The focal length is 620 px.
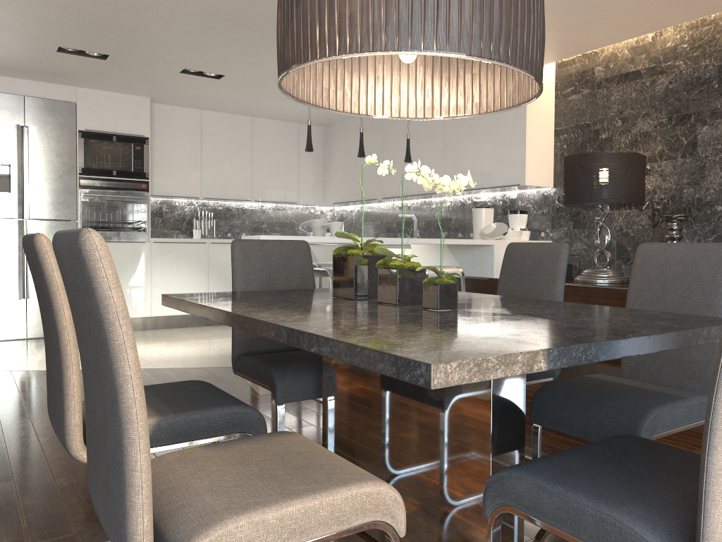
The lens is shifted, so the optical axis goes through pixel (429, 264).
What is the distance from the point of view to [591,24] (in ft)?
14.2

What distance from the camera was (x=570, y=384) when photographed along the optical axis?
2056 millimetres

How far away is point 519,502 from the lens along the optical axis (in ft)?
4.08

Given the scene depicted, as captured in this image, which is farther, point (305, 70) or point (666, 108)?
point (666, 108)

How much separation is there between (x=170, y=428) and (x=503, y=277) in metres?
1.63

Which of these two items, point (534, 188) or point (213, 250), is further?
point (213, 250)

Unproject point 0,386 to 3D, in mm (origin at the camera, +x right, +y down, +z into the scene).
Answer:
(-2799, 792, 4047)

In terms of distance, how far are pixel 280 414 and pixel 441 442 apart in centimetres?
82

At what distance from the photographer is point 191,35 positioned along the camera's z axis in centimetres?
465

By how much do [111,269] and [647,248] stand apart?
1.87 meters

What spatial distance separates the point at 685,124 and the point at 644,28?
743 millimetres

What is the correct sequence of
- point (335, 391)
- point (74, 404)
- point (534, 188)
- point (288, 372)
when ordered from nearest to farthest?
point (74, 404) → point (335, 391) → point (288, 372) → point (534, 188)

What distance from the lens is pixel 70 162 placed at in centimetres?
621

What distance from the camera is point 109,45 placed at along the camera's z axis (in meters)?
4.90

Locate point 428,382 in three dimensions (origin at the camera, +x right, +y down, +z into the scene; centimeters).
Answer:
(0, 18, 96)

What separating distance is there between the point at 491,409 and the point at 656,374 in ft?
3.08

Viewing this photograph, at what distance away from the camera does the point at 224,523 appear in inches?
40.4

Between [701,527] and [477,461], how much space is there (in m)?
0.69

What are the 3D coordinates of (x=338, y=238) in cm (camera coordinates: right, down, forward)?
(-62, -18, 420)

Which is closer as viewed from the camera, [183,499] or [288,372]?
[183,499]

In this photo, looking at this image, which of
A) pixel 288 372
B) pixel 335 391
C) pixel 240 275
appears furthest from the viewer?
pixel 240 275

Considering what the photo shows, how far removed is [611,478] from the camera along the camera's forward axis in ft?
3.99

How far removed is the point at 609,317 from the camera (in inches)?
64.4
